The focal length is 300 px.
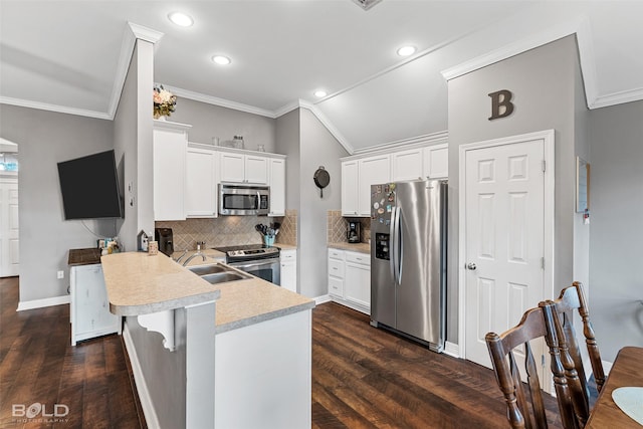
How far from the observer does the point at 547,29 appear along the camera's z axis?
7.64ft

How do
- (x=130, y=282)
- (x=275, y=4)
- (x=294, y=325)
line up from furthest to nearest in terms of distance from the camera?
1. (x=275, y=4)
2. (x=294, y=325)
3. (x=130, y=282)

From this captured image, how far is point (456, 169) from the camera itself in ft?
9.58

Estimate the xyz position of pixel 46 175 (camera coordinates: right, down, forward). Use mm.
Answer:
(-3885, -554, 4293)

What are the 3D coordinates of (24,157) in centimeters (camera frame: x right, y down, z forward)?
(-406, -78, 415)

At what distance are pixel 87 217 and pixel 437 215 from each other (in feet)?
15.1

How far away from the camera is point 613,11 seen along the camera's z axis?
211cm

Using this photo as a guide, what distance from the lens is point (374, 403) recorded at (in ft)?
7.34

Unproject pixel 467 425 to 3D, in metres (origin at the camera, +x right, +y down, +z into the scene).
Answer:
(0.97, 1.40, 2.01)

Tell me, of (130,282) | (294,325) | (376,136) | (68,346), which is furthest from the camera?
(376,136)

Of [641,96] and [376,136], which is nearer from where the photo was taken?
[641,96]

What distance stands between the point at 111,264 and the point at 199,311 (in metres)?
0.99

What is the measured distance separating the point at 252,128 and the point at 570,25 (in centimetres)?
379

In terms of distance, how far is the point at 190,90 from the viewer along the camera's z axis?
3.96 m

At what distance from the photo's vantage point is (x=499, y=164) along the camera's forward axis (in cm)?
261

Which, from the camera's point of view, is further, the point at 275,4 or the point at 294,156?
the point at 294,156

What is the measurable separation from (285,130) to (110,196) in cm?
249

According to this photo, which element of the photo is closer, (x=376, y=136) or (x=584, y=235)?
(x=584, y=235)

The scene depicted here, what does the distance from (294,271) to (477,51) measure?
333cm

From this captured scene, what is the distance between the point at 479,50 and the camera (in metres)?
2.69

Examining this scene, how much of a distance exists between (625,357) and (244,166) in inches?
158

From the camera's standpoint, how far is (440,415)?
2107mm

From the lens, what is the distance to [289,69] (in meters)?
3.39
